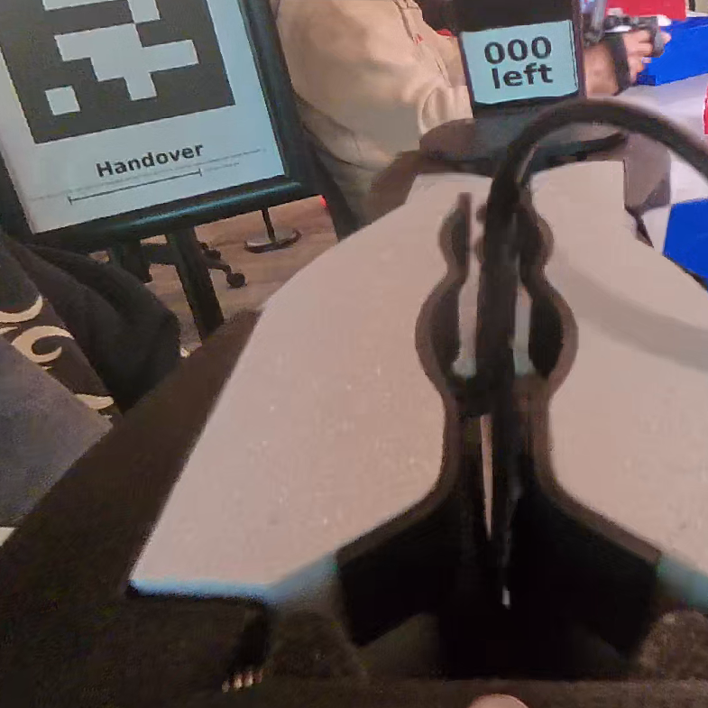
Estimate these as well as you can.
- How far does the point at (425, 212) lie from the point of view of this shot (mm)? Number only.
= 115
- Depth reading at the point at (318, 75) (mm)? Number only.
= 965
- Quick one: depth of the point at (286, 180) (mm)? Number only.
= 639
- What's the distance from my viewpoint to the point at (49, 540) (mm)? Number only.
= 77
- What distance separates the point at (222, 344) from the camera (mm)? Number only.
= 96
- From the camera, how far is the point at (314, 247) (mm)? Number only.
= 3253
